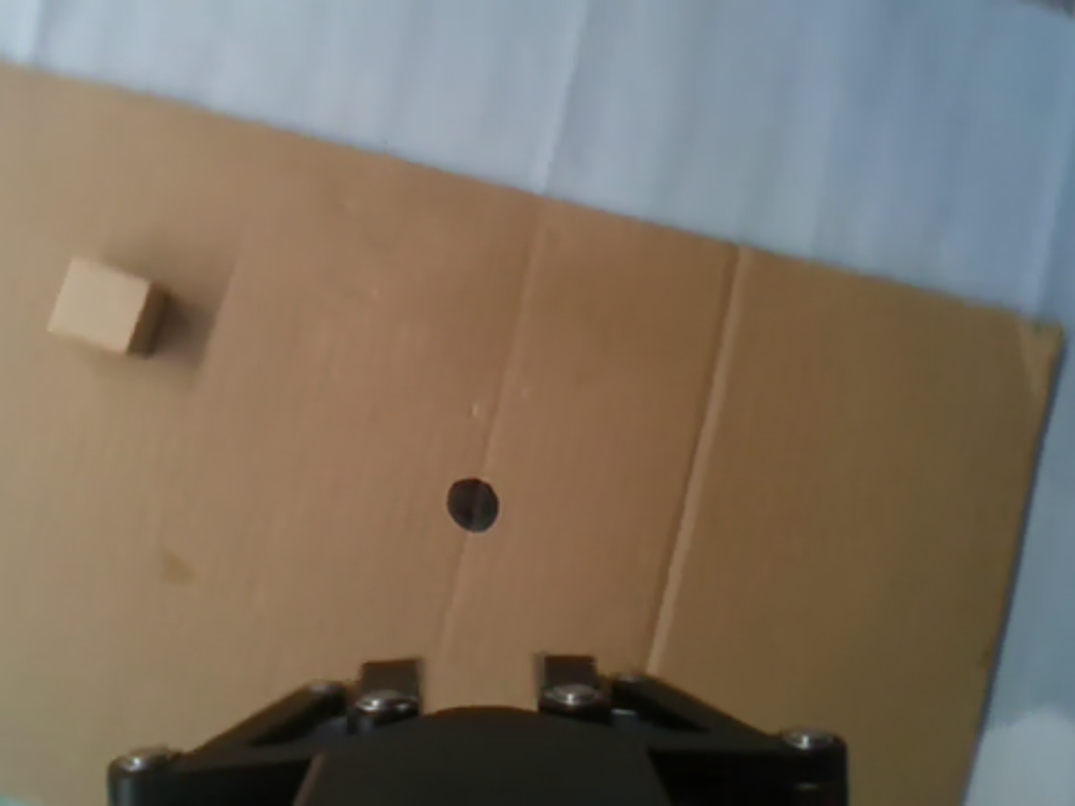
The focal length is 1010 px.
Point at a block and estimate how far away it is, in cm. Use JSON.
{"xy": [106, 307], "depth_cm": 37.7}
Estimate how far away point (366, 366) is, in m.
0.413
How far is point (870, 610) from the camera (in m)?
0.424
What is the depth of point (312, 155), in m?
0.415
